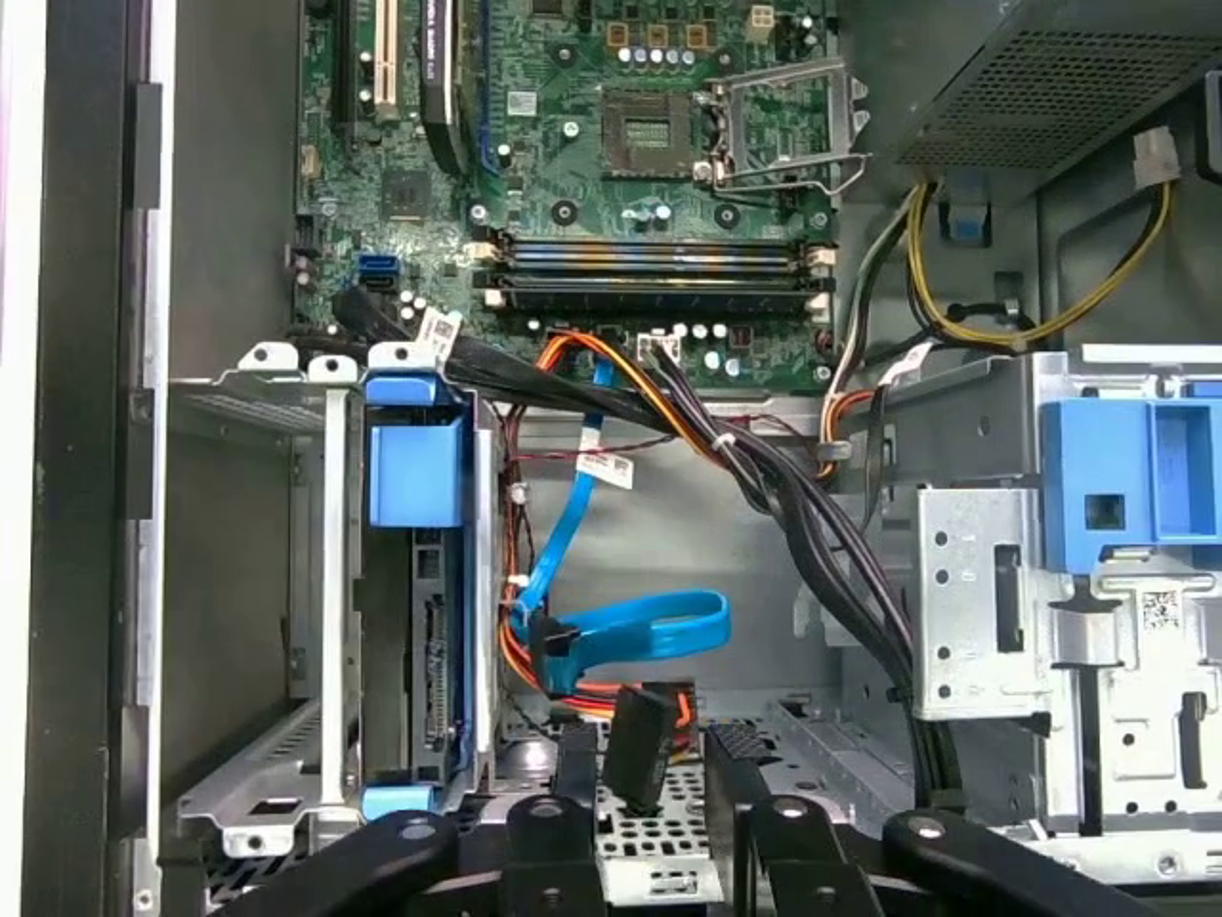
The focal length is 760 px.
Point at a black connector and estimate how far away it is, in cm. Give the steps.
Location: (642, 734)
Opposite edges: (627, 810), (650, 690)
Apparent size = √((650 − 627)² + (810 − 690)²) = 122 px
Actual size ≈ 2.8 cm
Depth = focal length × actual size ÷ apparent size = 760 × 2.8 ÷ 122 = 17.4 cm
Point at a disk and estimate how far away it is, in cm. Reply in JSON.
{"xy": [415, 478], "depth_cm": 19.6}
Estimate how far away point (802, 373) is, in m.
0.348
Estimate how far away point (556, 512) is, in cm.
34.9
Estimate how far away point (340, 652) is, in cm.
19.6
